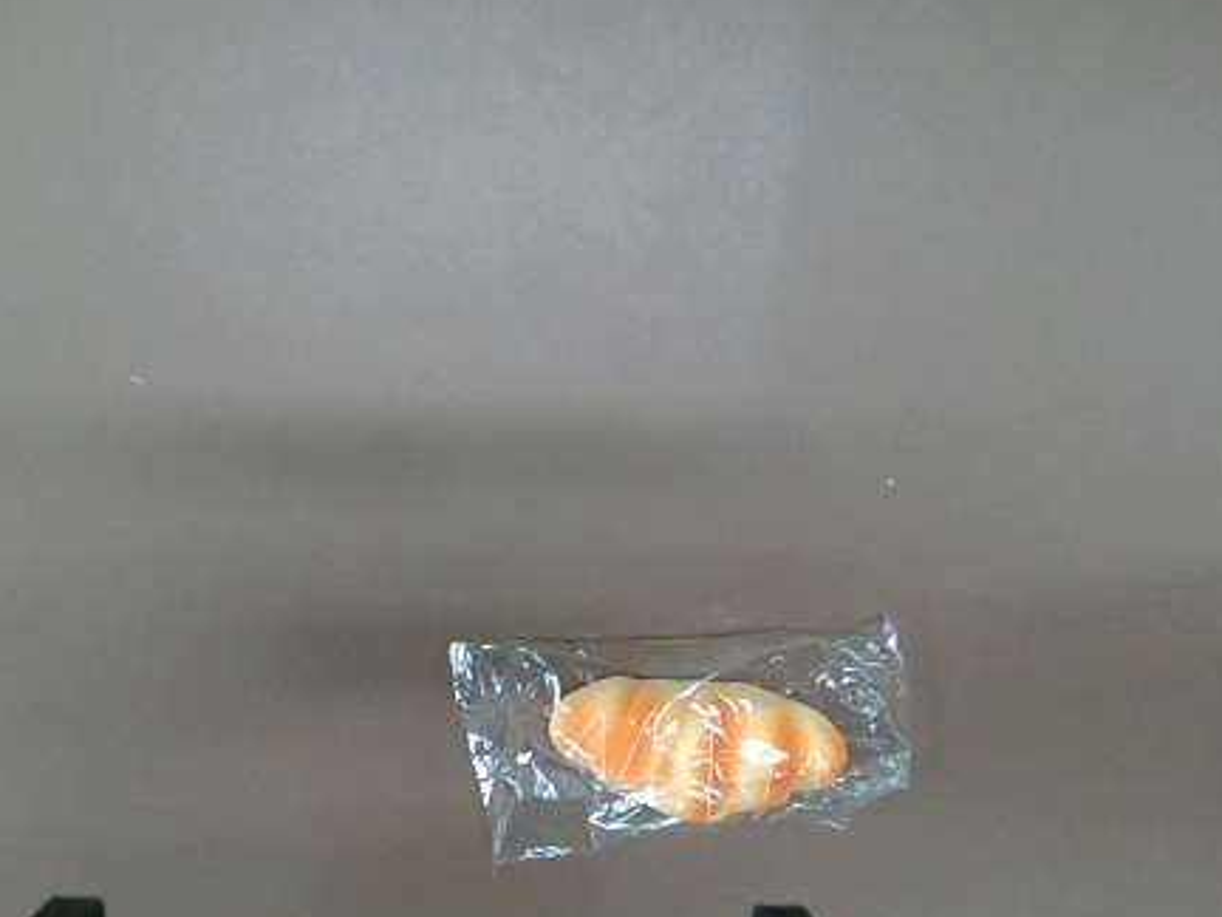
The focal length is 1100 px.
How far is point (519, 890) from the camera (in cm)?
53.0
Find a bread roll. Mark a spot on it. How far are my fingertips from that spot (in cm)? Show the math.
Where the fingertips would meet: at (418, 865), depth ≈ 16.3 cm
Bread roll: at (702, 751), depth ≈ 47.5 cm
Ahead = object depth − fingertip depth = 47.5 − 16.3 = 31.2 cm
Right of the fingertips ≈ 10.0 cm
Down from the fingertips ≈ 5.1 cm
Distance = √(ahead² + right² + down²) = √(31.2² + 10.0² + 5.1²) = 33.2 cm
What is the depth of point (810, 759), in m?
0.481
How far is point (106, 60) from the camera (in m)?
0.450
